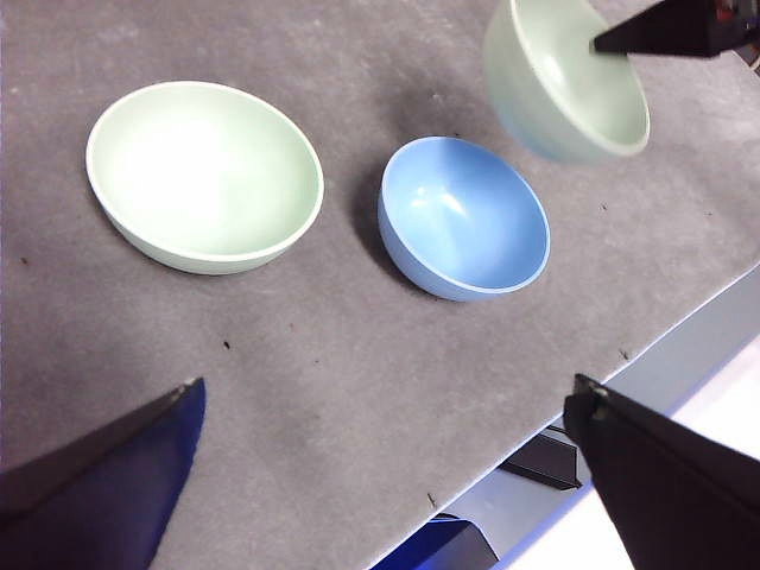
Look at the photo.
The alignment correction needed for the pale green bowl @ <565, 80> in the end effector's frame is 5.5 inches to the right and 2.9 inches up.
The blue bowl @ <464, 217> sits 13.2 inches from the gripper's fingertips.
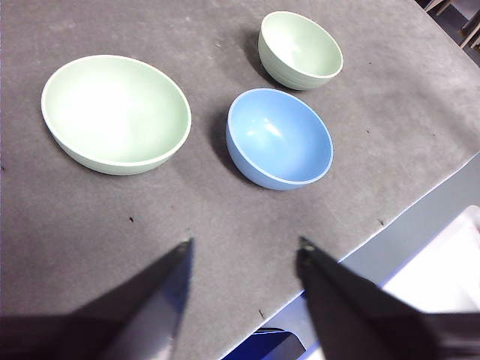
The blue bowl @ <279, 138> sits 13.4 inches from the gripper's fingertips.
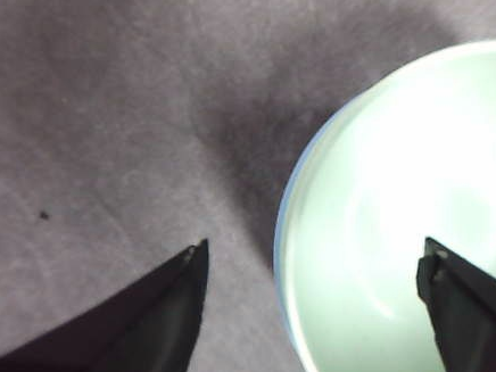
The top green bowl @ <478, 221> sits 5.5 inches from the gripper's fingertips.
